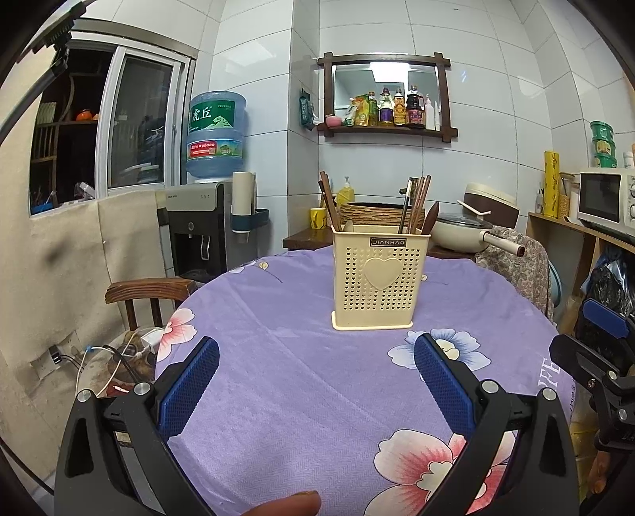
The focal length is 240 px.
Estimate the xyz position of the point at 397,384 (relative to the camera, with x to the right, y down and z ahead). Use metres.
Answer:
(0.096, 0.139, 0.254)

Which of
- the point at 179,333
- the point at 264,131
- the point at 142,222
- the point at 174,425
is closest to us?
the point at 174,425

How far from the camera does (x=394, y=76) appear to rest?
40.60 inches

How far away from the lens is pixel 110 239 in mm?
682

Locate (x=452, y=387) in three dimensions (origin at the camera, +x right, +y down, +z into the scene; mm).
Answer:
(49, 44, 71)

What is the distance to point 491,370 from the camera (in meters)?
0.24

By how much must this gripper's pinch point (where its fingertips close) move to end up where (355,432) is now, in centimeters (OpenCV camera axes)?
(3.7, 12.4, 6.3)

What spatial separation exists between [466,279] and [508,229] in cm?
47.7

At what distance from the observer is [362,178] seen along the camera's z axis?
1.29 meters

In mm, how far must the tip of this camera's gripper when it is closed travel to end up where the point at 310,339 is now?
229

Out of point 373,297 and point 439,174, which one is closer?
point 373,297

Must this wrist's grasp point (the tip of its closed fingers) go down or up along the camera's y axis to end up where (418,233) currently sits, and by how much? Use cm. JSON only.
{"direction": "up", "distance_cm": 8.9}

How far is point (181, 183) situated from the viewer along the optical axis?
3.359ft

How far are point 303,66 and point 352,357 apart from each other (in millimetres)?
1334

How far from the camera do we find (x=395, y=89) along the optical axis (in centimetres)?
105.5

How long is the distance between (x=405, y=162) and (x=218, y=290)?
3.796 ft

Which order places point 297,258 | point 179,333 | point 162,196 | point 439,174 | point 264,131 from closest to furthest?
1. point 179,333
2. point 297,258
3. point 162,196
4. point 264,131
5. point 439,174

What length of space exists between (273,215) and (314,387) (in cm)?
93.2

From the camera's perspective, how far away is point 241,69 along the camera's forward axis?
89.5cm

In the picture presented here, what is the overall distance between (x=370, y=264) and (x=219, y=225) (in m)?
0.71

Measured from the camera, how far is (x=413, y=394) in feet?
0.77

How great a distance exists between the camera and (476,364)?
262mm

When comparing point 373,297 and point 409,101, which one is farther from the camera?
point 409,101

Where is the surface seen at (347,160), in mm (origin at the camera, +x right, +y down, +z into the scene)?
(174, -607, 1285)

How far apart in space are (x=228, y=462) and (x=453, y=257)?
36.05 inches

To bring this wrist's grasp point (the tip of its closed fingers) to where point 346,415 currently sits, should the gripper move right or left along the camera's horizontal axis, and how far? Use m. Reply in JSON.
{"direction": "right", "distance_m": 0.030}

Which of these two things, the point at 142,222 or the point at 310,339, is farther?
the point at 142,222
